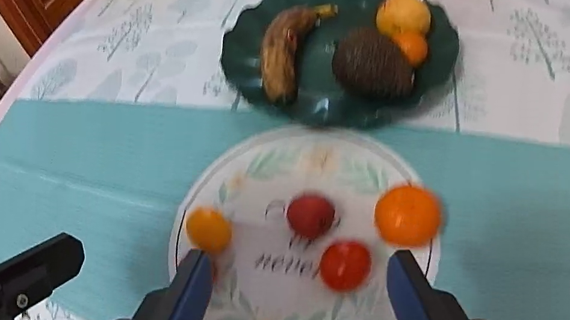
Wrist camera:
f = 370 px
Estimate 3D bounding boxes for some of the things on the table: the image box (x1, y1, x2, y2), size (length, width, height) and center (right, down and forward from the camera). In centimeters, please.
red tomato: [319, 241, 371, 292], [3.1, 3.0, 2.6], [4.0, 7.2, 23.3] cm
red tomato: [287, 193, 335, 240], [3.1, 2.5, 3.1], [1.9, 4.4, 25.5] cm

